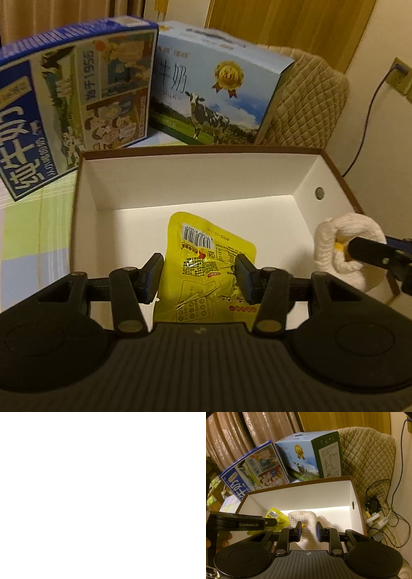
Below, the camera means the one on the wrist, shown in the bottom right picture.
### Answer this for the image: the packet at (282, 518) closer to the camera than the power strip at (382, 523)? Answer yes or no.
Yes

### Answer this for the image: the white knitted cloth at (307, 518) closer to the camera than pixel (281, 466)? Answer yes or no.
Yes

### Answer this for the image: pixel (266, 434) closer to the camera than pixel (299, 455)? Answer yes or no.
No

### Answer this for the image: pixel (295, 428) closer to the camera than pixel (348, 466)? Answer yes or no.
No

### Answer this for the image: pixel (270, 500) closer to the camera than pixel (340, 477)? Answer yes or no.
No

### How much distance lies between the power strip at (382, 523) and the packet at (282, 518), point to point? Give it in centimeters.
About 45.6 centimeters

